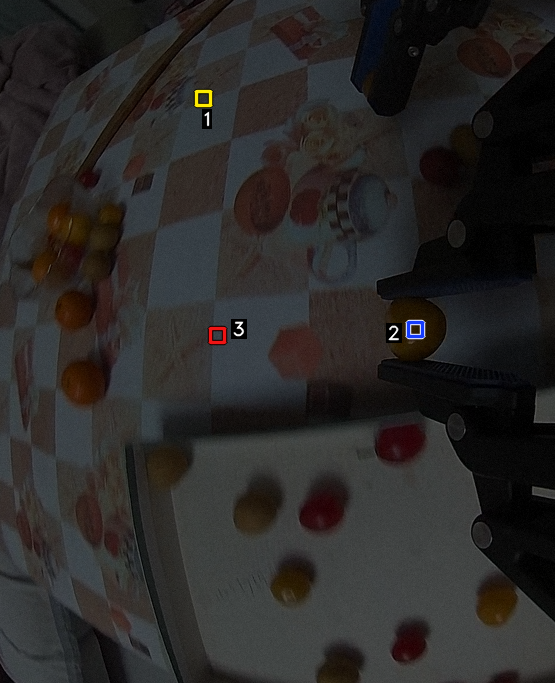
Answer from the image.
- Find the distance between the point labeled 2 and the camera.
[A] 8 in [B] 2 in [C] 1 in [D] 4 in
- [D]
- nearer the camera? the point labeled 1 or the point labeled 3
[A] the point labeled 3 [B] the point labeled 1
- [A]
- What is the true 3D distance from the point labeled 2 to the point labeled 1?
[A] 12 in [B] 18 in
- [A]
